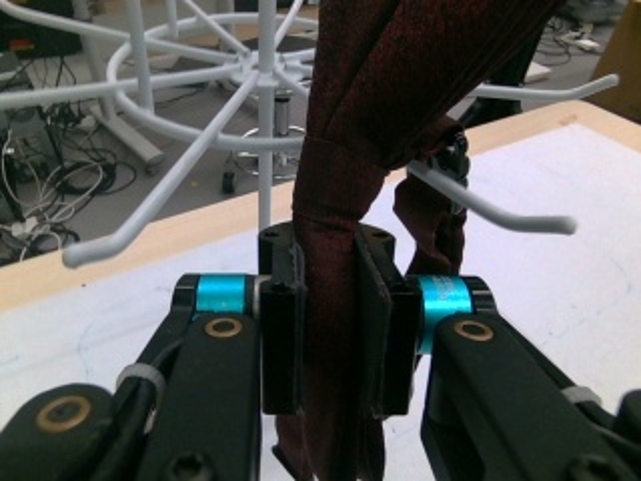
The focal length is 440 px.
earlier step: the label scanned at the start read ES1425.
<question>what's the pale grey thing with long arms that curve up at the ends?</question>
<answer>it's a rack with arms for hanging things on.</answer>
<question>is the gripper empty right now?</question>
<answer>no, it's holding something between its jaws.</answer>
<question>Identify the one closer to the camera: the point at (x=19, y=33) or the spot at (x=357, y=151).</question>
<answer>The spot at (x=357, y=151).</answer>
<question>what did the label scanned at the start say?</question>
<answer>it said ES1425.</answer>
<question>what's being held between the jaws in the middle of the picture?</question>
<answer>it's a piece of dark red fabric.</answer>
